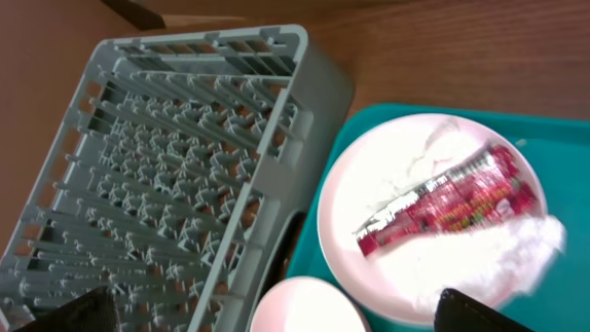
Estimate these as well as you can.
Estimate how far the teal tray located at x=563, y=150 sits to the left or right of the gripper tips. In millimetres, please. A rough figure will do. Tell me briefly. -> Close to 225 mm to the right.
Report the distance the teal tray lies ahead of the fingertips along the gripper's heading. In millimetres, please. A rough figure will do. Answer in a sentence. -> That'd be 175 mm.
